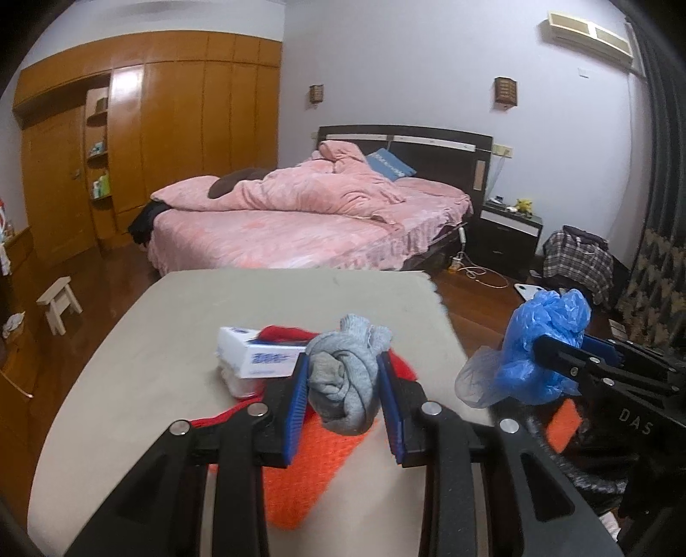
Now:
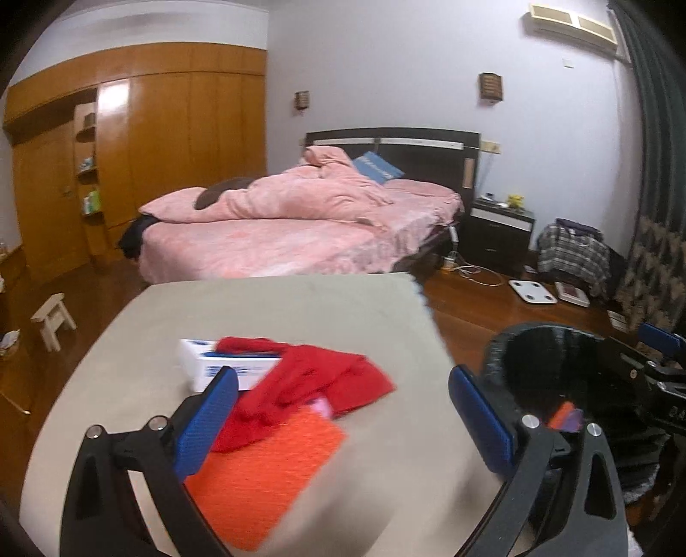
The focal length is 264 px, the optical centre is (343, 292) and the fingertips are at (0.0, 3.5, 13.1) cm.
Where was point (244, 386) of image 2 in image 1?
[286, 373]
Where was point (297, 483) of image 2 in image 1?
[334, 463]
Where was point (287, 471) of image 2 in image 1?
[326, 452]
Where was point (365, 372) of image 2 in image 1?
[394, 362]
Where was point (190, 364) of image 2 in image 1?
[233, 352]
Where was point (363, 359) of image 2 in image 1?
[390, 351]
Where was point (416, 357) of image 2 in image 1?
[436, 351]
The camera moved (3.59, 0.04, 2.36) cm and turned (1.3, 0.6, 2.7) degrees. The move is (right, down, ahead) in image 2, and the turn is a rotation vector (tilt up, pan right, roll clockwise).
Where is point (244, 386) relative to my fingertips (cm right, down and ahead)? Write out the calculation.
Match in image 1: (286, 373)
Lens distortion: too large to triangulate
Depth by eye ≈ 21.6 cm
Right of the camera ≈ -9.0 cm
Down from the camera ≈ 8.6 cm
From the fingertips = (right, down, depth) − fingertips = (-9.0, 8.6, 21.6) − (0.0, 3.5, 13.1) = (-9.0, 5.1, 8.5) cm
Would closing now pinch that exact spot? no
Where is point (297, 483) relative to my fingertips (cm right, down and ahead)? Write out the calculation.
Match in image 1: (334, 463)
Lens distortion: too large to triangulate
Depth by eye ≈ 16.9 cm
Right of the camera ≈ -3.7 cm
Down from the camera ≈ 15.4 cm
From the fingertips = (right, down, depth) − fingertips = (-3.7, 15.4, 16.9) − (0.0, 3.5, 13.1) = (-3.7, 11.9, 3.8) cm
Would closing now pinch that exact spot? no
